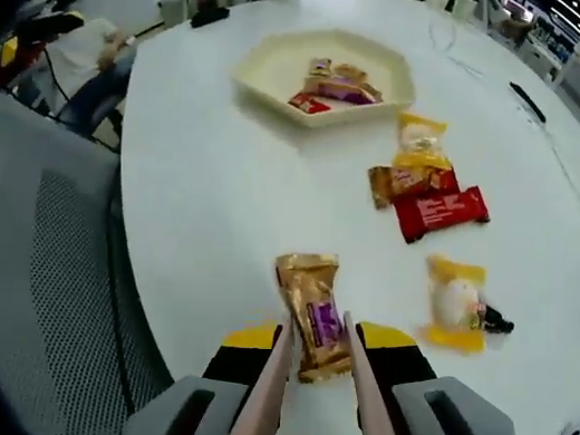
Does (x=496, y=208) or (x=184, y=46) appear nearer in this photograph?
(x=496, y=208)

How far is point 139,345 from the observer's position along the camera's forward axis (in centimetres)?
14.2

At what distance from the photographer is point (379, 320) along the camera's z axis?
0.463ft

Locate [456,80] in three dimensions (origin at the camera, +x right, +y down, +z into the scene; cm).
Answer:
(25.9, -22.3, 26.1)

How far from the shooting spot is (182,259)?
168mm

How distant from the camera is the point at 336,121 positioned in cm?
20.0

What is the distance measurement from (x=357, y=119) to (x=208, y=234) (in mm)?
174

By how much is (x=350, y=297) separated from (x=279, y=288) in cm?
4.9

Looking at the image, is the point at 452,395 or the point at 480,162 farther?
the point at 480,162

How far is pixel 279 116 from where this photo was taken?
0.732 ft

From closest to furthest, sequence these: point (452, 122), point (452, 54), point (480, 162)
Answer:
point (480, 162)
point (452, 122)
point (452, 54)

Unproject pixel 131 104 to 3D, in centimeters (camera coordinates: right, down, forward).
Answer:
(-24.8, -16.8, 26.9)

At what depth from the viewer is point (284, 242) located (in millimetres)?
169

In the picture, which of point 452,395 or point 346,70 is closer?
point 452,395

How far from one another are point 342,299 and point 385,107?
17.1 cm

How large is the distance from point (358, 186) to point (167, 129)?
0.21 metres

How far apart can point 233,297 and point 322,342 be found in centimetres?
6.8

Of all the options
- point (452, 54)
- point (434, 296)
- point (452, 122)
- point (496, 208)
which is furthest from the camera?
point (452, 54)

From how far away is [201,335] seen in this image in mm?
144

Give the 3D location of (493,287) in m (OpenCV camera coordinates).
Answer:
(0.170, 0.061, 0.138)

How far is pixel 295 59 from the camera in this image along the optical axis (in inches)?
10.47

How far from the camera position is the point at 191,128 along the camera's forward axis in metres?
0.23

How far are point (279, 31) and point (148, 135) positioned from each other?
29.3 centimetres
